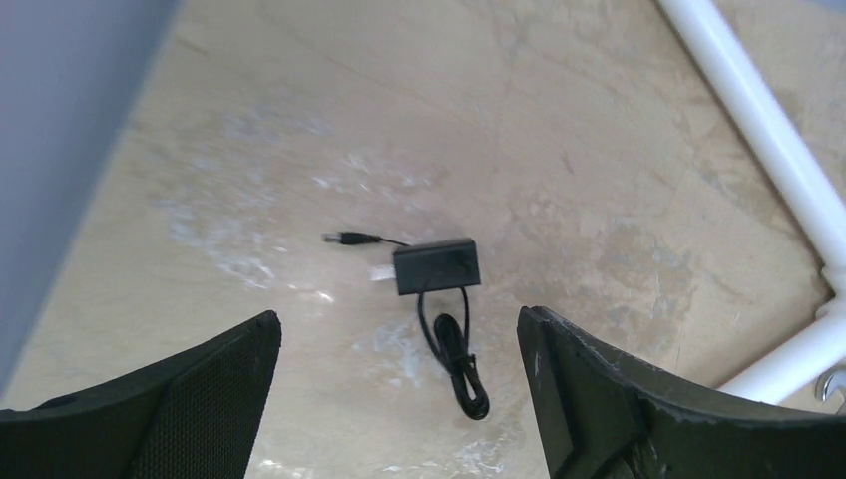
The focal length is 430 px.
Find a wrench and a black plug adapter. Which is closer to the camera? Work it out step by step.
Wrench: at (826, 383), depth: about 29.0 cm
Black plug adapter: at (436, 266), depth: about 24.2 cm
Comparison: 24.2 < 29.0
Closer: black plug adapter
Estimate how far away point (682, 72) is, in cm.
30.8
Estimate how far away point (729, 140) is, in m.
0.30
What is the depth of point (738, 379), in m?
0.27
